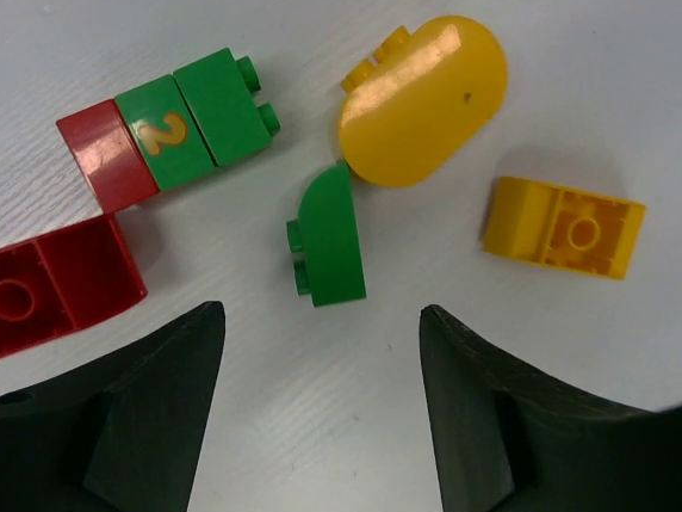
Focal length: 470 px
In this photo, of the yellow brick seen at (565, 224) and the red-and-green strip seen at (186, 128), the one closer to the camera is the red-and-green strip.
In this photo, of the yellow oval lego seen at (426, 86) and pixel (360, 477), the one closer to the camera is the yellow oval lego seen at (426, 86).
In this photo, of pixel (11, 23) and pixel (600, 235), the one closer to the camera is pixel (11, 23).
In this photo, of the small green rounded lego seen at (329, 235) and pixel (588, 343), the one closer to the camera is the small green rounded lego seen at (329, 235).
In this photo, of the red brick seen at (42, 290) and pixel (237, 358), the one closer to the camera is the red brick seen at (42, 290).
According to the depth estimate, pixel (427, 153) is 15.5 cm from the camera.
